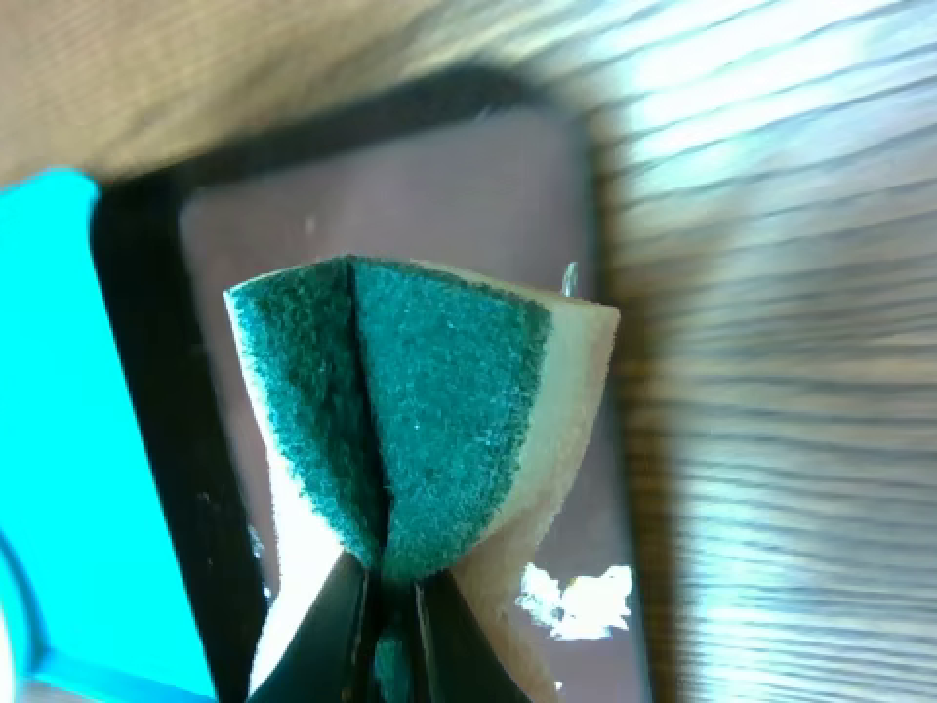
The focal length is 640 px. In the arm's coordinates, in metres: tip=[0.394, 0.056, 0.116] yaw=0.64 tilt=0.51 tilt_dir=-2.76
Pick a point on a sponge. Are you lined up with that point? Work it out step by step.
Sponge: at (426, 368)
Where the gripper would land: (577, 358)
Gap right in the picture ≈ 0.003 m
Gap up in the picture ≈ 0.033 m
Picture right, in the arm's axes = (cos(yaw), sin(yaw)) = (cos(0.64), sin(0.64)) = (0.802, 0.597)
Picture up, in the arm's axes = (-sin(yaw), cos(yaw)) = (-0.597, 0.802)
Move = gap right × picture right + gap up × picture up = 0.003 × (0.802, 0.597) + 0.033 × (-0.597, 0.802) = (-0.017, 0.028) m
Goal = tip + move = (0.394, 0.056) + (-0.017, 0.028) = (0.377, 0.084) m
Distance to move = √((-0.017)² + 0.028²) = 0.033 m
Lined up (within 0.02 m)? 0.033 ≥ 0.02, so no
